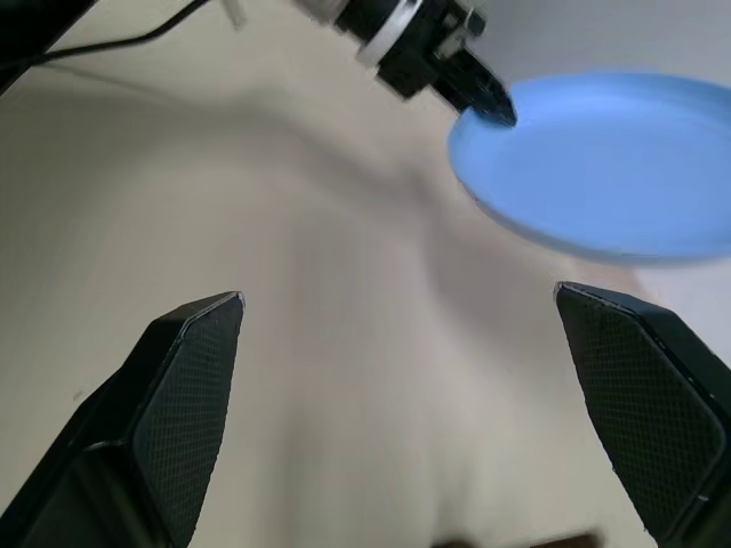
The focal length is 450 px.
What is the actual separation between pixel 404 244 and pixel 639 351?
0.318 m

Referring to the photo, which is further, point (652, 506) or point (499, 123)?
point (499, 123)

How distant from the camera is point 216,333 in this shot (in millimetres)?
84

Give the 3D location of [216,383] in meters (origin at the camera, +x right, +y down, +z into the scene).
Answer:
(-0.027, 0.020, 0.083)

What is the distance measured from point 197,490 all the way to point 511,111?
1.034 feet

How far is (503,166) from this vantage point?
0.303 metres

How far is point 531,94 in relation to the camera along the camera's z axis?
0.335 meters

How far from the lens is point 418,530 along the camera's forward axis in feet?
0.788

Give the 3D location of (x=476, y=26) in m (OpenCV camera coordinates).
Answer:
(0.075, -0.159, 0.287)

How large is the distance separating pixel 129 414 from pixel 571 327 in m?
0.084

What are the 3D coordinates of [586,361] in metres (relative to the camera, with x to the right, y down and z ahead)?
(0.046, 0.018, 0.090)

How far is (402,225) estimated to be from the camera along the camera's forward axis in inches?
15.86

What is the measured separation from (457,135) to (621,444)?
0.869 ft

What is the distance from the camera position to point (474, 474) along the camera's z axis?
0.285 m

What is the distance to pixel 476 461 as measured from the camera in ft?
0.956

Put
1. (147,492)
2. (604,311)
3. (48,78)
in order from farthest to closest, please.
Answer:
(48,78), (604,311), (147,492)

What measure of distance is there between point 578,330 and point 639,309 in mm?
19

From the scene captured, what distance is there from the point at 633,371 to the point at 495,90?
0.275 metres

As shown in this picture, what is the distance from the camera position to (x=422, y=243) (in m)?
0.404

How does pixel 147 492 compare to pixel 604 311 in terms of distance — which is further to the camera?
pixel 604 311

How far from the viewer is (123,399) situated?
60 mm

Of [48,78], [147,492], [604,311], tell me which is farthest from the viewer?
[48,78]
